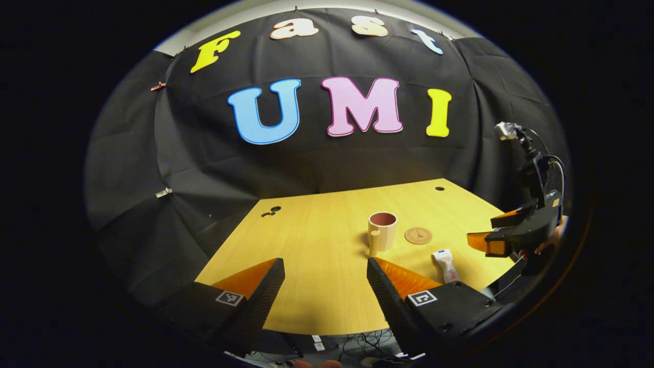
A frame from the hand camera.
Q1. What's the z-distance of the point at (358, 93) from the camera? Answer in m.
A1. approx. 0.601m

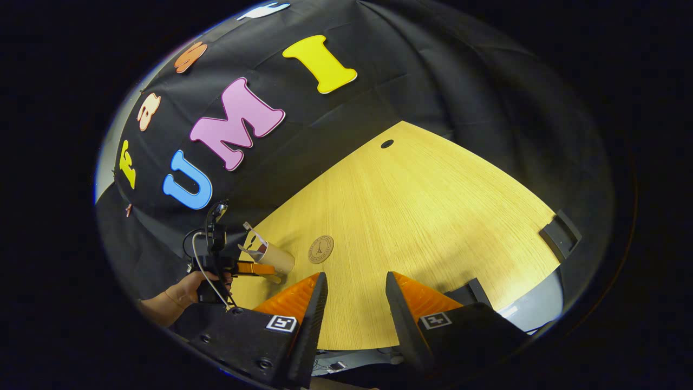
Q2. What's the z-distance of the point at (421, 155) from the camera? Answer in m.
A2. approx. 0.402m

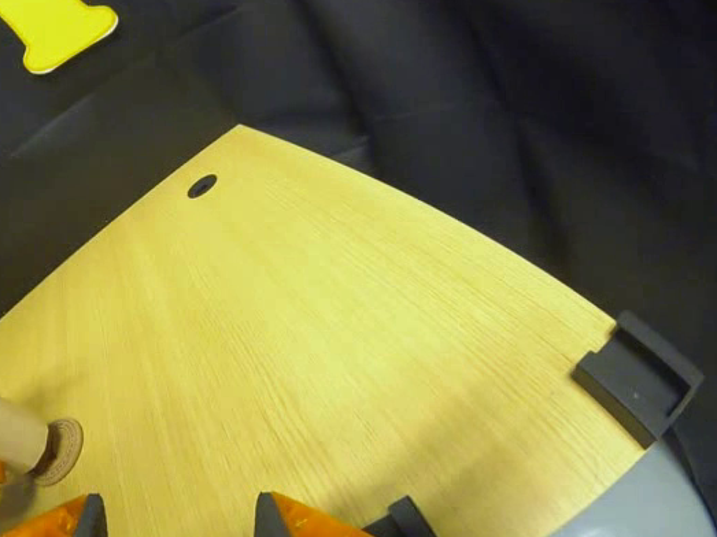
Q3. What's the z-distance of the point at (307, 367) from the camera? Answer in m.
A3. approx. 0.299m

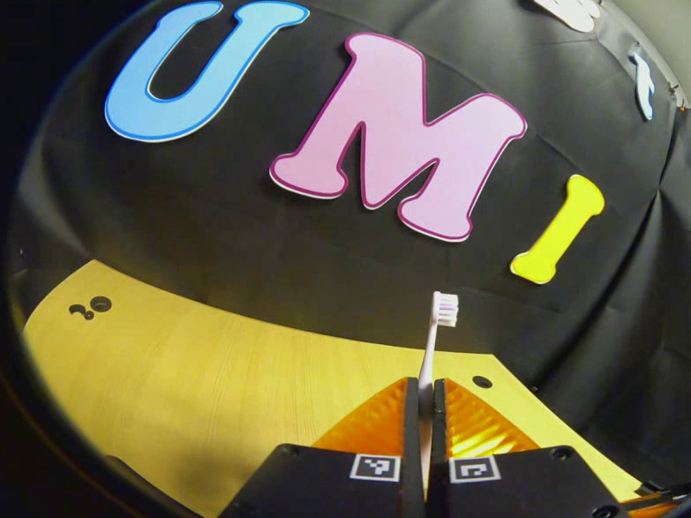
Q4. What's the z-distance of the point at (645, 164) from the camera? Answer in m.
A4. approx. 0.392m

